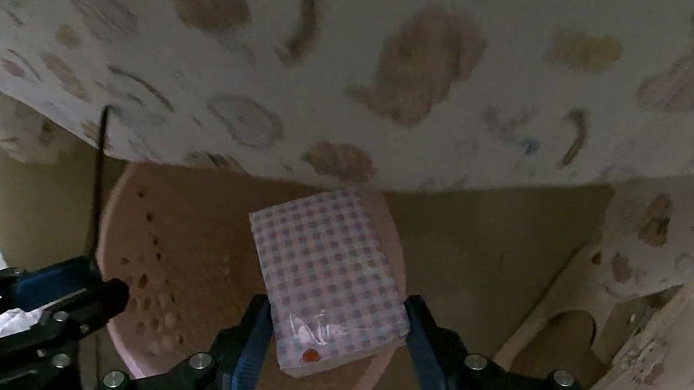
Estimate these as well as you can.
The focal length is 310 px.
Give me the width of the pink striped pack, please. Give it in mm.
47 mm
i need the depth for the pink striped pack
Give it in mm.
111 mm
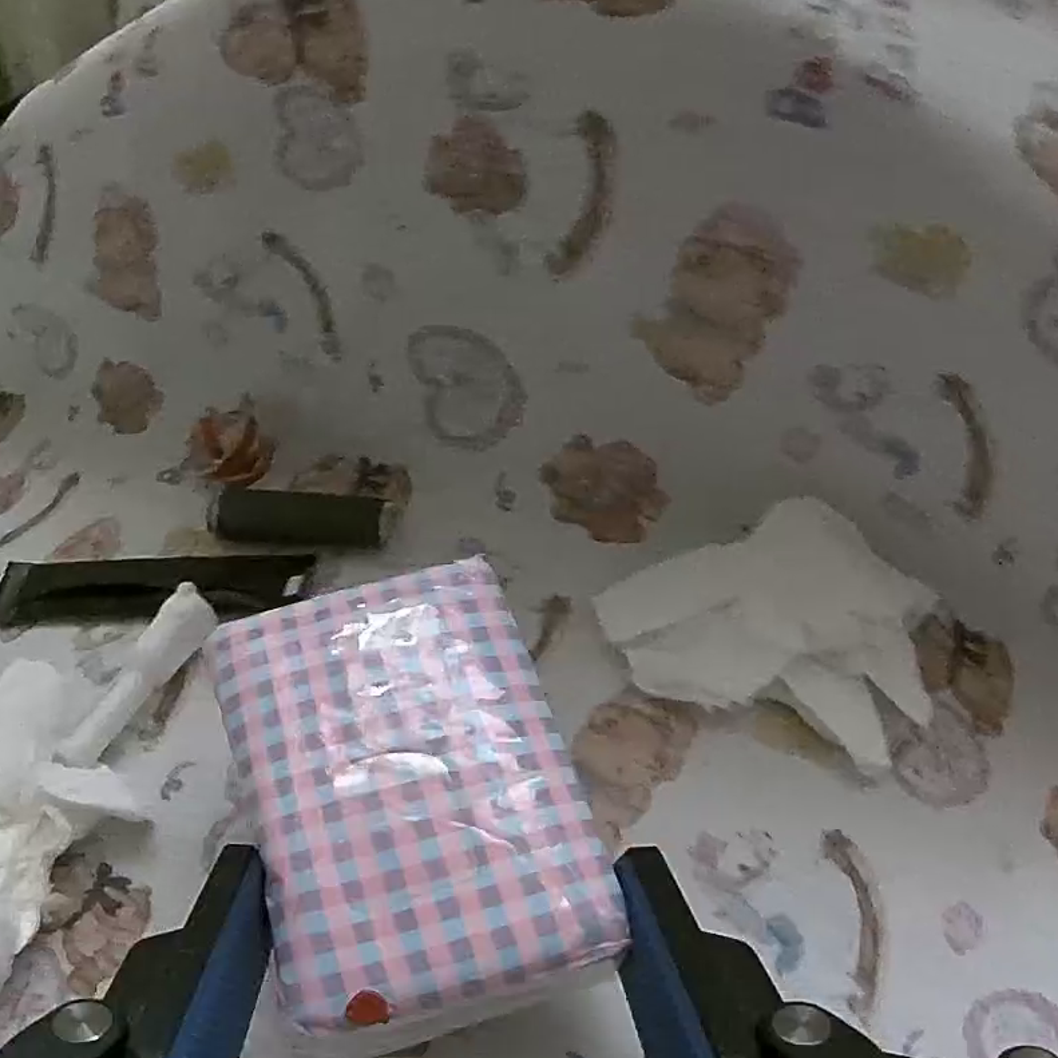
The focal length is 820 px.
i need the depth for the pink striped pack
Give it in mm.
106 mm
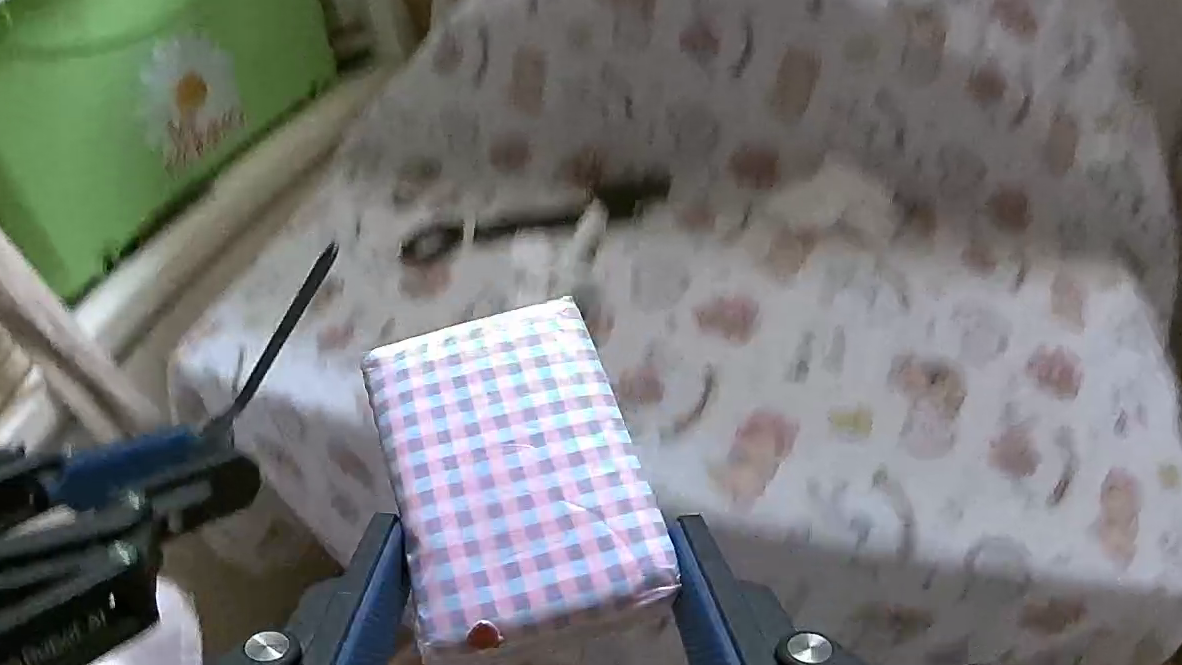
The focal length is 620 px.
i need the depth for the bear-print cloth at (930, 434)
Give it in mm.
212 mm
